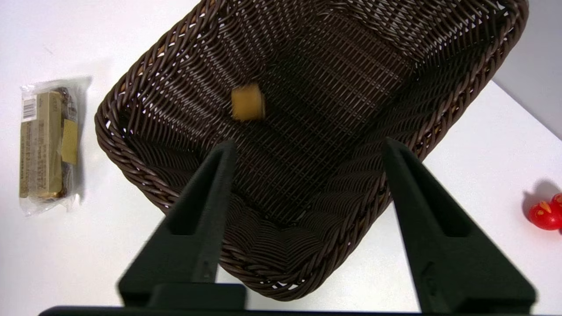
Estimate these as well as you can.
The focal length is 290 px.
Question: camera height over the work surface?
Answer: 12.2 inches

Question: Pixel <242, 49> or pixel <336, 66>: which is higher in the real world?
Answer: pixel <242, 49>

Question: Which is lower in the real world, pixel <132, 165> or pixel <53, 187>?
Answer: pixel <53, 187>

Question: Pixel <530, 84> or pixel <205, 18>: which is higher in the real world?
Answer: pixel <205, 18>

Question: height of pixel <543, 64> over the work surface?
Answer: 1.7 inches

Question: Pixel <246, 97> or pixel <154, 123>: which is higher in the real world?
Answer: pixel <154, 123>

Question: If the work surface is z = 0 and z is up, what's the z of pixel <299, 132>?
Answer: 0.0 inches

